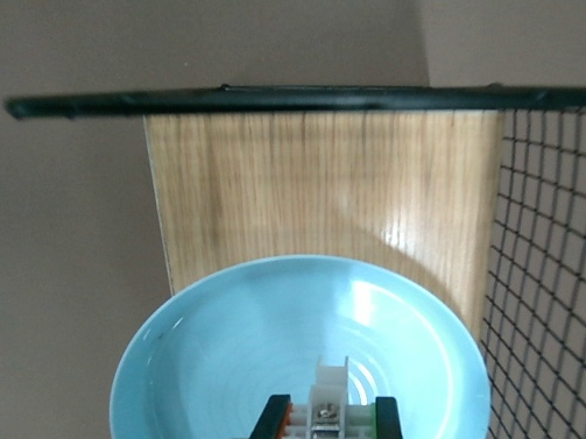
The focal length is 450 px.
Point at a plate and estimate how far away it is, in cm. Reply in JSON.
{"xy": [244, 338], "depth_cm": 21.5}
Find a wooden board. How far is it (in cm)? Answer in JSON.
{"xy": [392, 190], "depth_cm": 20.2}
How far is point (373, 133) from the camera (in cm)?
19.2
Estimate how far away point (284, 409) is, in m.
0.150
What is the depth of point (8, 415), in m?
0.402
